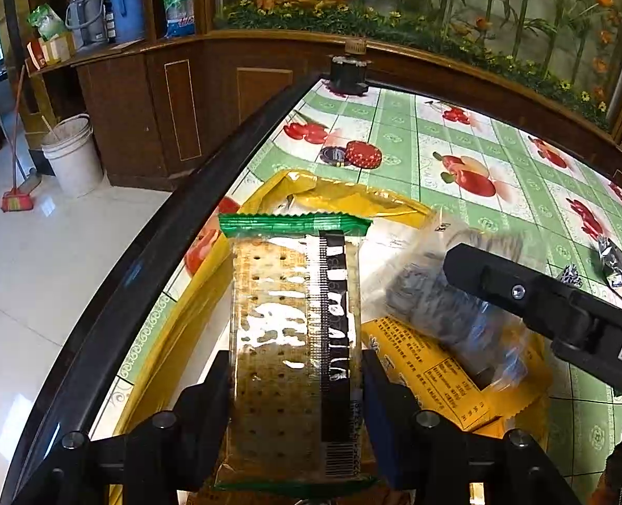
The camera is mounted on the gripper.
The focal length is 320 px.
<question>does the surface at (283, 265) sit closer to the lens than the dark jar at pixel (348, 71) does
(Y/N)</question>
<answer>Y.</answer>
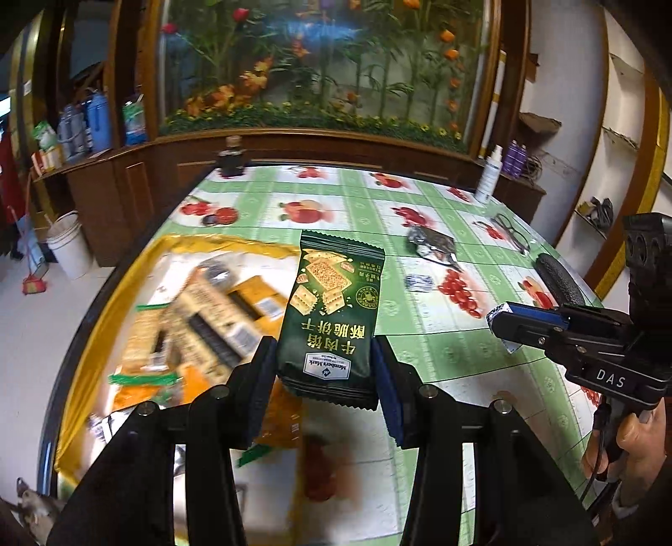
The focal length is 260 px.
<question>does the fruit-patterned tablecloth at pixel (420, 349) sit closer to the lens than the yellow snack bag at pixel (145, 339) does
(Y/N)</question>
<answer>N.</answer>
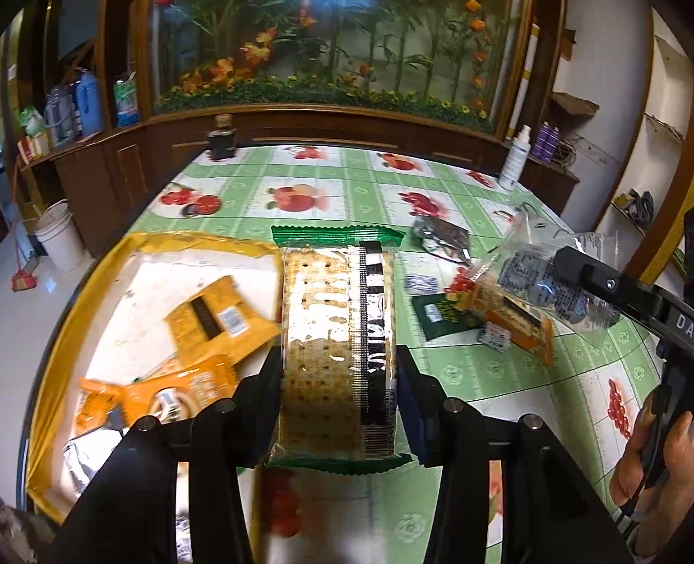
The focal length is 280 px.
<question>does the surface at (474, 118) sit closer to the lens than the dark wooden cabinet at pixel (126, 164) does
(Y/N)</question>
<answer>N.</answer>
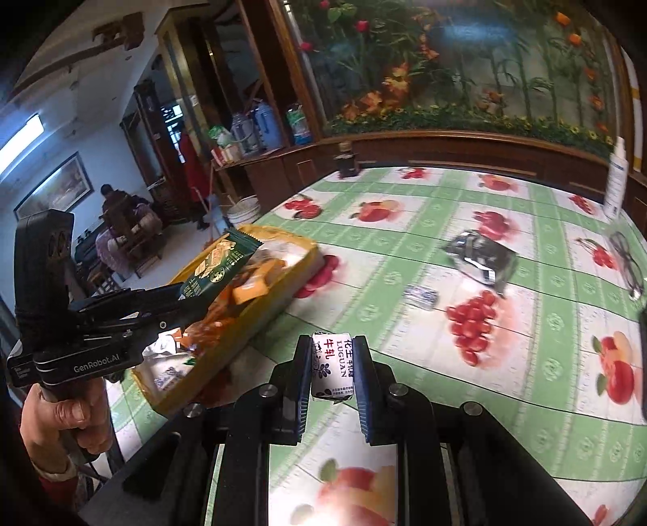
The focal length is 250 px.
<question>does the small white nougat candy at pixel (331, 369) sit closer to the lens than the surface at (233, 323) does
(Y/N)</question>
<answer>Y.</answer>
